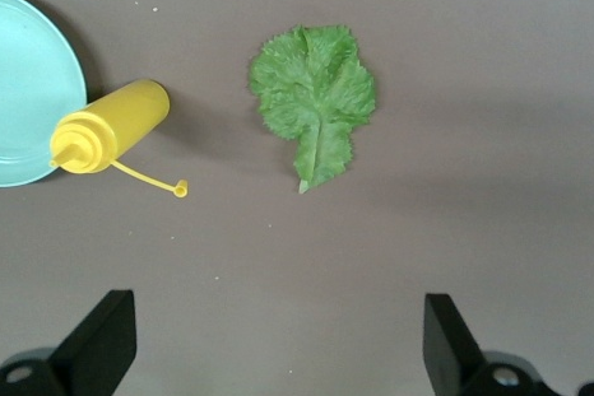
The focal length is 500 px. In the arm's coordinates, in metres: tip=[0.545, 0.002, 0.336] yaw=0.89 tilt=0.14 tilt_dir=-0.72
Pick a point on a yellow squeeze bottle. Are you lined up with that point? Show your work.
Yellow squeeze bottle: pixel (91, 136)
Going straight down, the gripper lands at: (303, 102)
Gap right in the picture ≈ -0.149 m
Gap up in the picture ≈ 0.004 m
Picture right, in the arm's axes = (cos(yaw), sin(yaw)) = (cos(0.89), sin(0.89)) = (0.629, 0.777)
Picture up, in the arm's axes = (-sin(yaw), cos(yaw)) = (-0.777, 0.629)
Move = gap right * picture right + gap up * picture up = -0.149 * (0.629, 0.777) + 0.004 * (-0.777, 0.629) = (-0.097, -0.113) m
Goal = tip + move = (0.545, 0.002) + (-0.097, -0.113) = (0.448, -0.111) m
Length of the move = sqrt((-0.097)^2 + (-0.113)^2) = 0.149 m
Lined up (within 0.02 m)? 0.149 >= 0.02, so no
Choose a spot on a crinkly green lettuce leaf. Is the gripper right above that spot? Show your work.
Crinkly green lettuce leaf: pixel (309, 79)
Going straight down, the gripper lands at: (303, 102)
Gap right in the picture ≈ 0.005 m
Gap up in the picture ≈ 0.022 m
Picture right, in the arm's axes = (cos(yaw), sin(yaw)) = (cos(0.89), sin(0.89)) = (0.629, 0.777)
Picture up, in the arm's axes = (-sin(yaw), cos(yaw)) = (-0.777, 0.629)
Move = gap right * picture right + gap up * picture up = 0.005 * (0.629, 0.777) + 0.022 * (-0.777, 0.629) = (-0.014, 0.018) m
Goal = tip + move = (0.545, 0.002) + (-0.014, 0.018) = (0.531, 0.020) m
Length of the move = sqrt((-0.014)^2 + 0.018^2) = 0.023 m
Lined up (within 0.02 m)? 0.023 >= 0.02, so no
